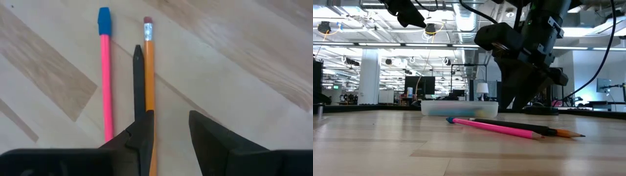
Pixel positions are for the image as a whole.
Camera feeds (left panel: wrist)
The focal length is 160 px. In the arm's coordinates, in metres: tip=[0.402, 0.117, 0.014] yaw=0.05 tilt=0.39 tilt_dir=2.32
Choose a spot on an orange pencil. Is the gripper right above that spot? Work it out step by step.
Orange pencil: pixel (149, 73)
Spot straight below the gripper: (177, 108)
Offset right in the picture ~ -0.023 m
Offset up in the picture ~ 0.030 m
Picture right, in the arm's axes = (cos(yaw), sin(yaw)) = (cos(0.05), sin(0.05)) = (0.999, 0.050)
Picture up, in the arm's axes = (-sin(yaw), cos(yaw)) = (-0.050, 0.999)
Move = offset right * picture right + offset up * picture up = -0.023 * (0.999, 0.050) + 0.030 * (-0.050, 0.999) = (-0.024, 0.029) m
Target = tip + move = (0.402, 0.117) + (-0.024, 0.029) = (0.378, 0.146) m
Distance to move = sqrt((-0.024)**2 + 0.029**2) = 0.038 m
Lined up (within 0.02 m)? 0.038 >= 0.02, so no
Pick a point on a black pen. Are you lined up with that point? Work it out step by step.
Black pen: pixel (139, 82)
Spot straight below the gripper: (177, 108)
Offset right in the picture ~ -0.033 m
Offset up in the picture ~ 0.022 m
Picture right, in the arm's axes = (cos(yaw), sin(yaw)) = (cos(0.05), sin(0.05)) = (0.999, 0.050)
Picture up, in the arm's axes = (-sin(yaw), cos(yaw)) = (-0.050, 0.999)
Move = offset right * picture right + offset up * picture up = -0.033 * (0.999, 0.050) + 0.022 * (-0.050, 0.999) = (-0.034, 0.020) m
Target = tip + move = (0.402, 0.117) + (-0.034, 0.020) = (0.368, 0.137) m
Distance to move = sqrt((-0.034)**2 + 0.020**2) = 0.039 m
Lined up (within 0.02 m)? 0.039 >= 0.02, so no
